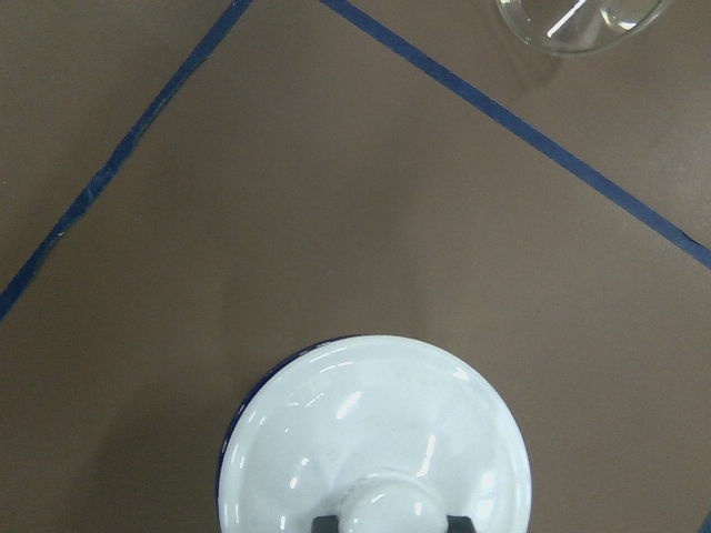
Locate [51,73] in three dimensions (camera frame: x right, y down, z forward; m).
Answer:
(-0.178, -0.114, 0.300)

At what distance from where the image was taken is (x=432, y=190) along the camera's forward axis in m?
0.300

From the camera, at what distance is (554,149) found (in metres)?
0.304

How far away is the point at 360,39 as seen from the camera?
30.7 centimetres

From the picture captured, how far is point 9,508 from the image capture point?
0.912 feet

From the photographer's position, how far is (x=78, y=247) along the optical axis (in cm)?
29.1

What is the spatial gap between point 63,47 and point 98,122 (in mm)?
51

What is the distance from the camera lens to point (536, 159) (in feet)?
0.996

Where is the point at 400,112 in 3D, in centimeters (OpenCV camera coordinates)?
(2.6, -9.2, 30.4)

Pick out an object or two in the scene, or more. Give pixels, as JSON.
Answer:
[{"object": "round white knobbed lid", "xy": [372, 434]}]

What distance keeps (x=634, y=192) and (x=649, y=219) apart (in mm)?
18

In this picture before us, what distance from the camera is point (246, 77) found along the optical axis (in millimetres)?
304

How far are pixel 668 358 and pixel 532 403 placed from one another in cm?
8.3

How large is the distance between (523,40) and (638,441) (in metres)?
0.242

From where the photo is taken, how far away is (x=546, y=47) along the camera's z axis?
308 millimetres
